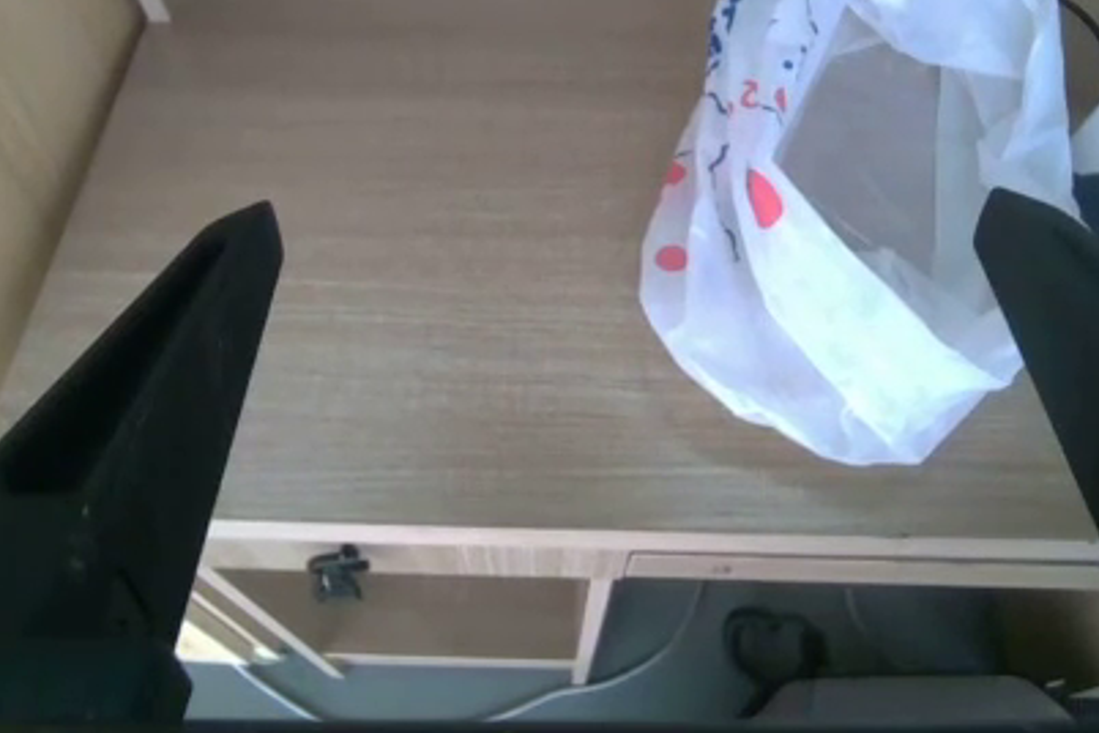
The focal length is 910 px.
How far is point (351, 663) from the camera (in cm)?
99.7
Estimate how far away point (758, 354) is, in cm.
39.9
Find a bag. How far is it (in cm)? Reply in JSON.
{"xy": [878, 110], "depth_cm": 53.5}
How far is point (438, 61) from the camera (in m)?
0.560
